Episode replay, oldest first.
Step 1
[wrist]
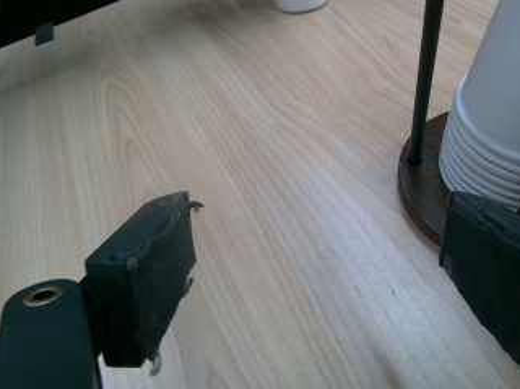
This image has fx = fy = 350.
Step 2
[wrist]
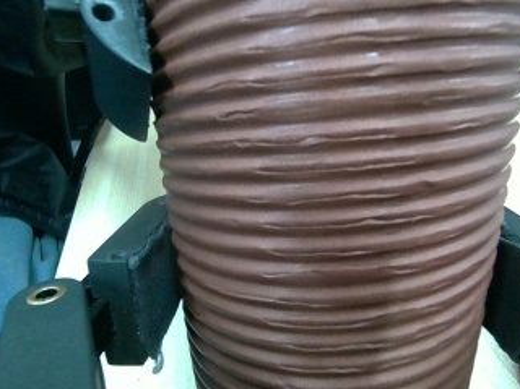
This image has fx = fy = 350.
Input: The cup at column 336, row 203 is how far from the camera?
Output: 0.051 m from the camera.
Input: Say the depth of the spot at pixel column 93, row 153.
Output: Roughly 0.351 m.
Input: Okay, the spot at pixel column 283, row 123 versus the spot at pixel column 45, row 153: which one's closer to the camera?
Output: The spot at pixel column 283, row 123 is closer.
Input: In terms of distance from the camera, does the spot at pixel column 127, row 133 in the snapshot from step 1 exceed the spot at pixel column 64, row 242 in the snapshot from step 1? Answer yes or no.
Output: Yes.
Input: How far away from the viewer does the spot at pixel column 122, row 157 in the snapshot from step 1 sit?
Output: Estimated at 0.272 m.
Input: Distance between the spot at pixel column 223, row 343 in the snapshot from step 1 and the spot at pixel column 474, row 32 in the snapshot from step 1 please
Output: 0.293 m
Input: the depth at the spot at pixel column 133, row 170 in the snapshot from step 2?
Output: The spot at pixel column 133, row 170 in the snapshot from step 2 sits about 0.321 m away.
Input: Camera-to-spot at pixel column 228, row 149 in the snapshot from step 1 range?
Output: Depth: 0.252 m.
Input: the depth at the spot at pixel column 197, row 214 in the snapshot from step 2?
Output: It's roughly 0.062 m from the lens.
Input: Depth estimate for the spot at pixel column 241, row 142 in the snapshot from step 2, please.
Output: The camera is 0.052 m from the spot at pixel column 241, row 142 in the snapshot from step 2.
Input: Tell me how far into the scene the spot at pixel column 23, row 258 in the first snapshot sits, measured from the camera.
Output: Depth: 0.236 m.
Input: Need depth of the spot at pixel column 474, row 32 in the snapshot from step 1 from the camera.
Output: 0.269 m.
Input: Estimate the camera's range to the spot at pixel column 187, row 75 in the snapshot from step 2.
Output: 0.056 m, roughly.
